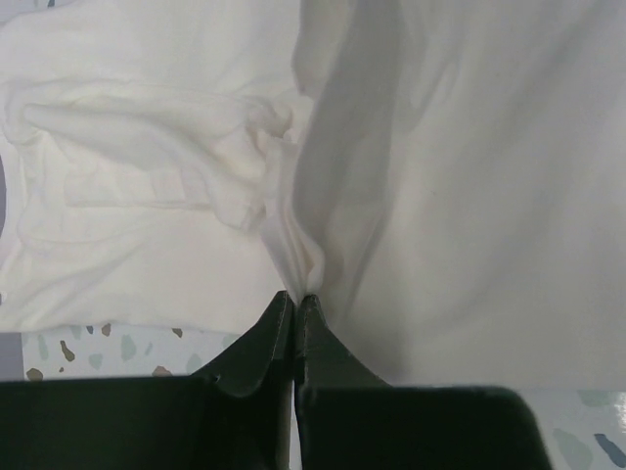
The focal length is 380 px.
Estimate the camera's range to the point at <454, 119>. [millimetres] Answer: 174 millimetres
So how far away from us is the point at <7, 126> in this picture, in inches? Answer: 12.1 inches
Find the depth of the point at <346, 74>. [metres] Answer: 0.183 metres
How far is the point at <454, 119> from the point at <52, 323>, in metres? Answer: 0.320 metres
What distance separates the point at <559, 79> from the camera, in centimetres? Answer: 15.7 centimetres
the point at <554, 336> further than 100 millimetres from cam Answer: Yes
